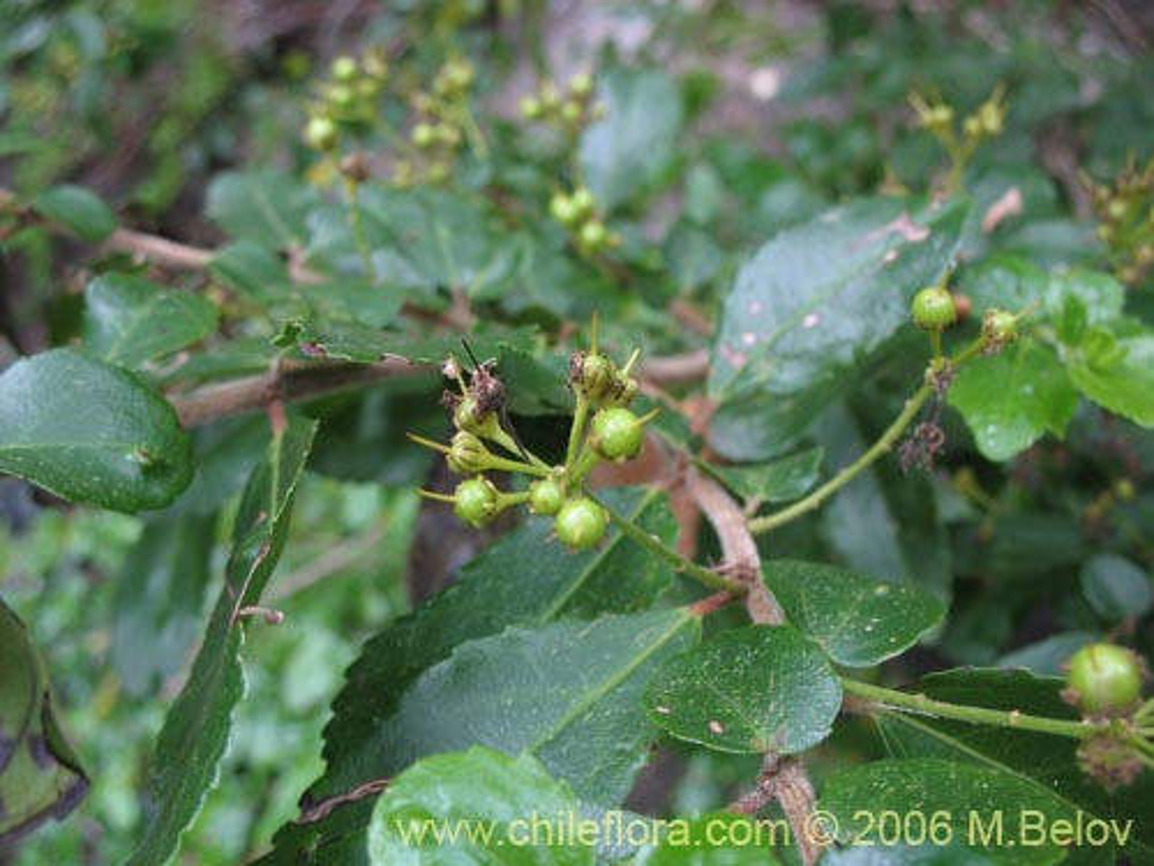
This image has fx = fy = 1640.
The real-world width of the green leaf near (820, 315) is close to 22 millimeters.
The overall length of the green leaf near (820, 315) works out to 49 millimeters.
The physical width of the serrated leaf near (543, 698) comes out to 20 millimeters.
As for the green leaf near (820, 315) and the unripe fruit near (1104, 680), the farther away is the green leaf.
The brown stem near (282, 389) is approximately 4 millimeters in width.
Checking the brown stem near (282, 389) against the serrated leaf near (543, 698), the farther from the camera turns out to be the brown stem.
